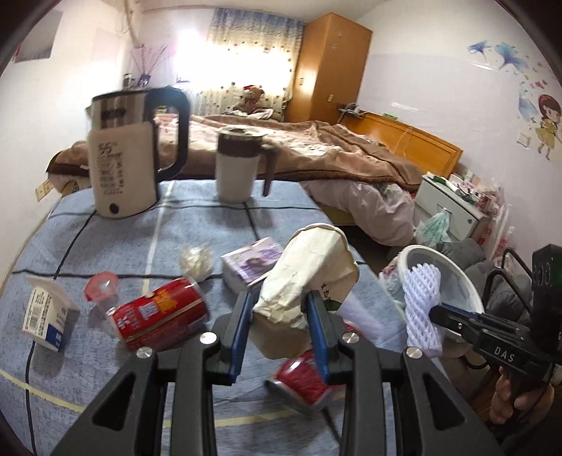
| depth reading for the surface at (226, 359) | 3 inches |
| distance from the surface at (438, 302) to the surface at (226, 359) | 8 inches |
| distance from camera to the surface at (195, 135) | 41 inches |
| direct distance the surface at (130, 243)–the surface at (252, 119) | 72 inches |
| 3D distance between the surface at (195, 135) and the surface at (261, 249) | 43 inches |
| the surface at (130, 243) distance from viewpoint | 10 inches |
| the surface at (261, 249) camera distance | 10 inches |
